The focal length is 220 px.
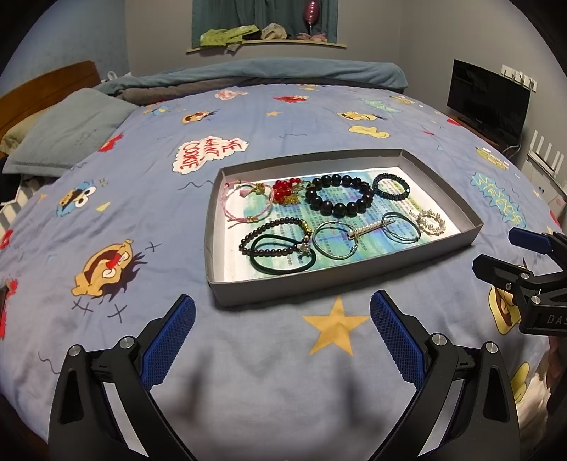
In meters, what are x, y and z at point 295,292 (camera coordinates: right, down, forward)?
(0.010, 0.047, 0.172)

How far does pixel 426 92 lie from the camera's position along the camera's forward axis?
54.66 inches

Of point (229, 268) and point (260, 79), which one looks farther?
point (260, 79)

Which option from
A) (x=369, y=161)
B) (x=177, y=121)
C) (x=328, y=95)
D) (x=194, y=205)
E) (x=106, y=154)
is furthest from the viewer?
(x=328, y=95)

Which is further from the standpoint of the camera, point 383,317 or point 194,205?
point 194,205

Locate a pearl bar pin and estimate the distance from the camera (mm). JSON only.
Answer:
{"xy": [370, 226], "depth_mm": 226}

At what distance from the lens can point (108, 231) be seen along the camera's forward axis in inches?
9.67

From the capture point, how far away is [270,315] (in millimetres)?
168

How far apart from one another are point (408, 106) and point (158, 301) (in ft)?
3.419

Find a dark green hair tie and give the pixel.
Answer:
(282,257)

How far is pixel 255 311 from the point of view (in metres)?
0.171

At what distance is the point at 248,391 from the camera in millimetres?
129

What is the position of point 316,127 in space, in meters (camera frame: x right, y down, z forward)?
(0.077, -0.251, 0.464)

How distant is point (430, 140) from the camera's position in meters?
0.440

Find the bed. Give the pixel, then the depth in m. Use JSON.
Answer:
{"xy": [284, 117], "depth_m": 0.523}

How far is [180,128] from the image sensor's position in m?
0.513

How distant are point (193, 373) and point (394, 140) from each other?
21.15 inches

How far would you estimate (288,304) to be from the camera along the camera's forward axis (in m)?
0.174

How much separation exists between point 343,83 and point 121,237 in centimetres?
123.0

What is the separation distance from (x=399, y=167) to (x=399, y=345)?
0.332 meters
